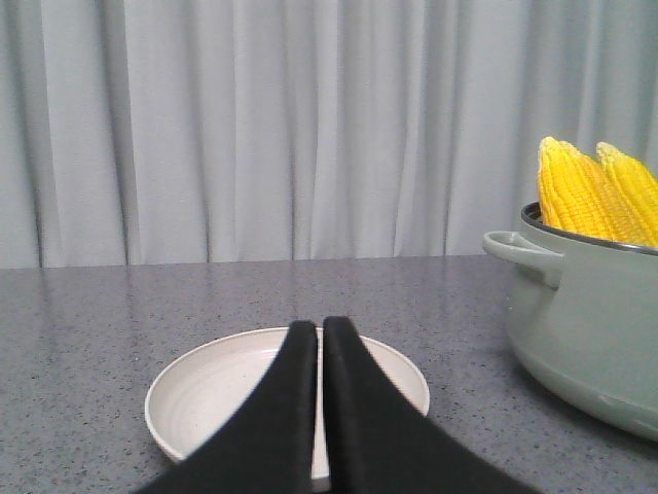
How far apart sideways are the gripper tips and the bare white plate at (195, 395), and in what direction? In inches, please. My estimate is 3.4 inches left.
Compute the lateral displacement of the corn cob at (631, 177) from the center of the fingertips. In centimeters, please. Roughly 28.4 centimeters right.
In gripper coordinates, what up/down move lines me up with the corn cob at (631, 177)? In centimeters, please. It's 5.7 centimeters down.
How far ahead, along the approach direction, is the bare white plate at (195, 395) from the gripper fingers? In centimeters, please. 20.7 centimeters ahead.
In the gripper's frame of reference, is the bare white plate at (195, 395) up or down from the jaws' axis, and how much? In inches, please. Shift 7.3 inches down.
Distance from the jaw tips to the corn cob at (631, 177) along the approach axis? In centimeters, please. Roughly 33.5 centimeters.
